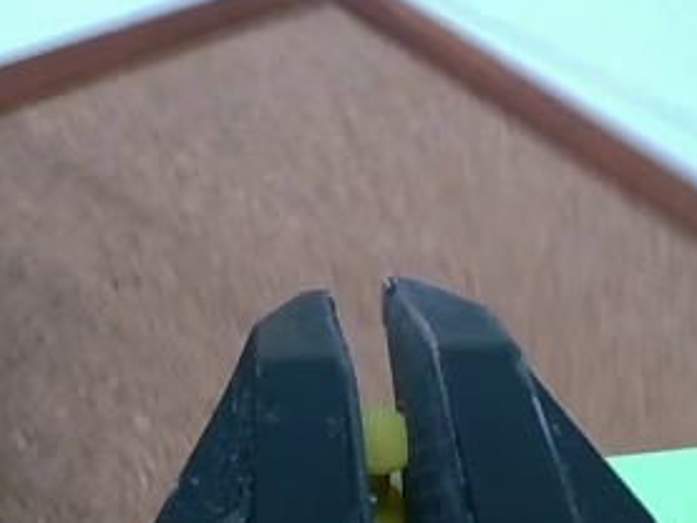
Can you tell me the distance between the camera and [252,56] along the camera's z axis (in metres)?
0.273

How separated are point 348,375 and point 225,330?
0.398ft

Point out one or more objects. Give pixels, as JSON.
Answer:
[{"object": "small yellow pushpin", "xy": [383, 448]}]

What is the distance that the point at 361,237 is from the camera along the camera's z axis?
0.224 meters

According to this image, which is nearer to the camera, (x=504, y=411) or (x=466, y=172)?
(x=504, y=411)

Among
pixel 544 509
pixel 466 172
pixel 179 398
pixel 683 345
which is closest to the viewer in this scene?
pixel 544 509

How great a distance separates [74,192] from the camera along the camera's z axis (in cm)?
22.3

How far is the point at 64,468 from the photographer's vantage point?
170 mm

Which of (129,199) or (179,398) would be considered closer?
(179,398)

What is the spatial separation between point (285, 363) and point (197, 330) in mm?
120

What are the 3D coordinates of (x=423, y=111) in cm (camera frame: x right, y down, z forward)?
(2.0, -4.0, 26.4)

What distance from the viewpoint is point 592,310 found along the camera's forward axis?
0.713 ft

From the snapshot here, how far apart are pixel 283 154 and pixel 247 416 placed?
16.9 centimetres

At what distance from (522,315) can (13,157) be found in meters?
0.122

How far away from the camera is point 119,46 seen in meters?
0.265

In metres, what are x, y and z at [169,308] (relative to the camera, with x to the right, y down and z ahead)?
(-0.036, 0.009, 0.201)

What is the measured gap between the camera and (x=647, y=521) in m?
0.071

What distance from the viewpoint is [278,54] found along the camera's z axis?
276 mm
